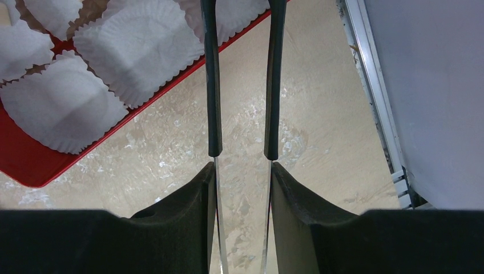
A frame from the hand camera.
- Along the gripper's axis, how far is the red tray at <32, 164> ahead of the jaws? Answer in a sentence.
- The approach-axis offset between the TCP and the red tray at <32, 164> is 2.3 centimetres.
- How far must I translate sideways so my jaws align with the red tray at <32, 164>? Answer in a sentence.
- The sideways correction needed to align the end effector with the red tray at <32, 164> is 16.4 centimetres to the left.
